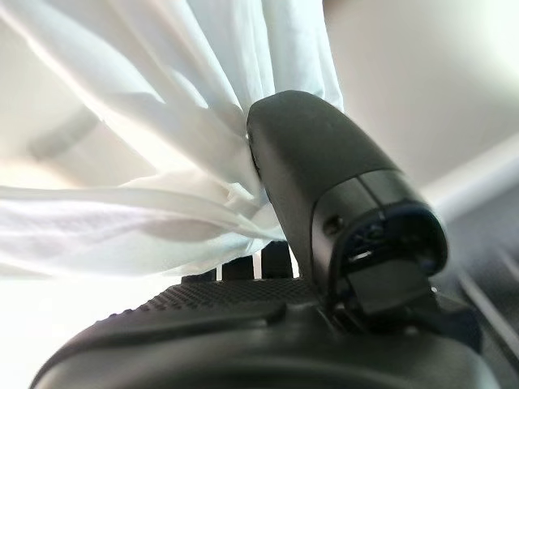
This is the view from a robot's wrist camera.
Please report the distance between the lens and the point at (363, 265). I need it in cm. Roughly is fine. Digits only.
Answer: 5
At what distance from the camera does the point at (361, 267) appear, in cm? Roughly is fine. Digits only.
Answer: 5
